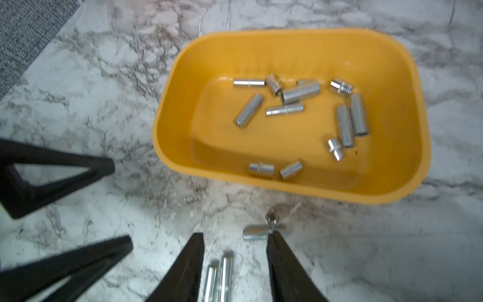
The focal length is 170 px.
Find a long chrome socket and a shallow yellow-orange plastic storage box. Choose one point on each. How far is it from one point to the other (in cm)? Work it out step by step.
Long chrome socket: pixel (253, 104), depth ≈ 23.0 cm
Shallow yellow-orange plastic storage box: pixel (202, 146), depth ≈ 23.7 cm
Difference in the image plane ≈ 8.9 cm
Depth difference = 23.7 - 23.0 = 0.7 cm
Distance = sqrt(difference in the image plane^2 + depth difference^2) = sqrt(8.9^2 + 0.7^2) = 8.9 cm
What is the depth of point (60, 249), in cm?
22.7
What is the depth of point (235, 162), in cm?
22.2
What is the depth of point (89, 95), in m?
0.317
